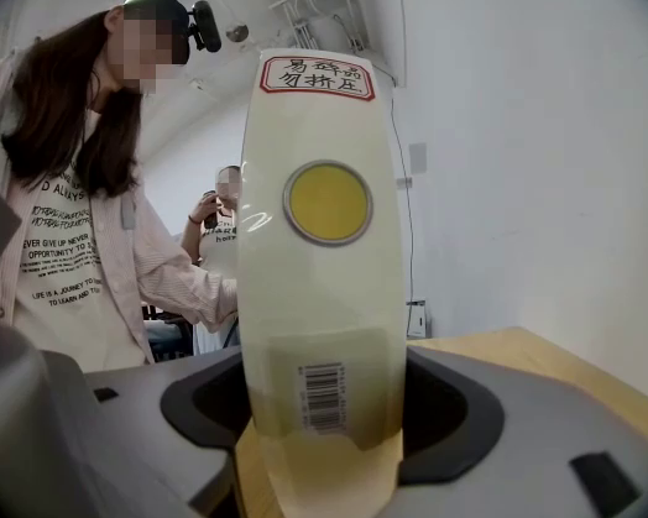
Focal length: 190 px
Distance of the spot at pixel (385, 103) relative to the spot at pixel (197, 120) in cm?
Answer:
240.6
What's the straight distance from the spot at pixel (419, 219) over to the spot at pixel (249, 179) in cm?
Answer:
126.7
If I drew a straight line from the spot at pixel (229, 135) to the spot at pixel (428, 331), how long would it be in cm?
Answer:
255.3
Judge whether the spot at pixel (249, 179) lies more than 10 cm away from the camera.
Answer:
Nope.
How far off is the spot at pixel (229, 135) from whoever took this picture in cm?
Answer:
163.4
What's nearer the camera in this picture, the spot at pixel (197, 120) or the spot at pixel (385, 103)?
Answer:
spot at pixel (385, 103)
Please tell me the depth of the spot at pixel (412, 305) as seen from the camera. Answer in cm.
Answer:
110.5
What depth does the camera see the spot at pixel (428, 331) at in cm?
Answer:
112.3
